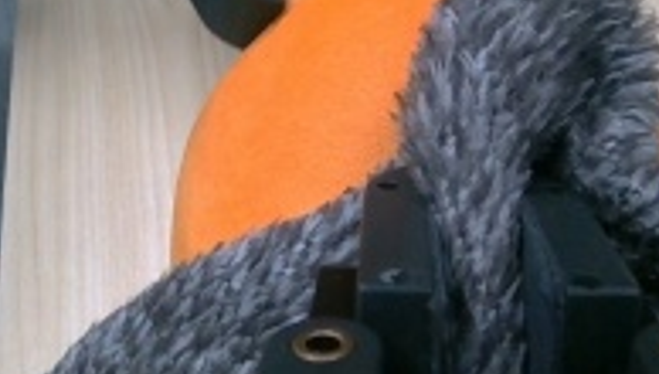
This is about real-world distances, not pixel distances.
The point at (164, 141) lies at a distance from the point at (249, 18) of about 13.7 centimetres.
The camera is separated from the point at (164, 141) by 27.5 centimetres.
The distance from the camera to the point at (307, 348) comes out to 6.8 centimetres.
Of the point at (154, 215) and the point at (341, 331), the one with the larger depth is the point at (154, 215).
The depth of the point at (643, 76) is 8.5 centimetres.
